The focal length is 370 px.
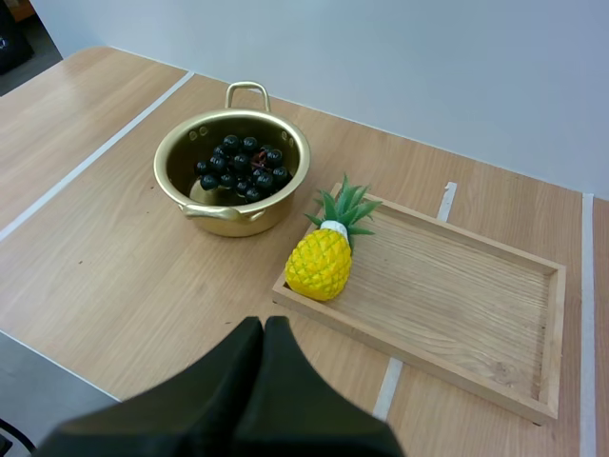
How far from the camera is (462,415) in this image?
1.039 feet

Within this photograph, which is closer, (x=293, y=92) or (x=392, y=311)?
(x=392, y=311)

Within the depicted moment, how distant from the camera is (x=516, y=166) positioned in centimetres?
49.0

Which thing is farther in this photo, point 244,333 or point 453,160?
point 453,160

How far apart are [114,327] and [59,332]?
0.051m

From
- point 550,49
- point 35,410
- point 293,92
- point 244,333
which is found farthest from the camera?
point 35,410

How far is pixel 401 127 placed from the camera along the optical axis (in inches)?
20.63

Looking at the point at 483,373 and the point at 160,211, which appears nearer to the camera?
the point at 483,373

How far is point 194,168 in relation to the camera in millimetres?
435

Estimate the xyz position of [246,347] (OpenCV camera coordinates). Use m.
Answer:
(-0.015, 0.029, 0.092)

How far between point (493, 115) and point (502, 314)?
24.6 centimetres

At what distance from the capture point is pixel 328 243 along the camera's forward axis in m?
0.339

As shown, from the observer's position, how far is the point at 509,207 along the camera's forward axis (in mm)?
459

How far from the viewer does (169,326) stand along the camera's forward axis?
35.8 cm

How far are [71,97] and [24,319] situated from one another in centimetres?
37.3

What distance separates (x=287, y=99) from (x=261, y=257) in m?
0.288

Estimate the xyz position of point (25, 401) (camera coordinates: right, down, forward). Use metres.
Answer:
(-0.774, 0.466, 1.007)

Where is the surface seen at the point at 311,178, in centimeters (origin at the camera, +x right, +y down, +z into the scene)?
(0.5, -6.9, 48.0)

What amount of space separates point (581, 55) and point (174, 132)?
436mm

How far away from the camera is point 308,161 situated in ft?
1.299

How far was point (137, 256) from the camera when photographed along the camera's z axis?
0.404 m

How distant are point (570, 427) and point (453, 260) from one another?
17.4 centimetres

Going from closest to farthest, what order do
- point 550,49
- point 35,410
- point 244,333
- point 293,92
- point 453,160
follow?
1. point 244,333
2. point 550,49
3. point 453,160
4. point 293,92
5. point 35,410
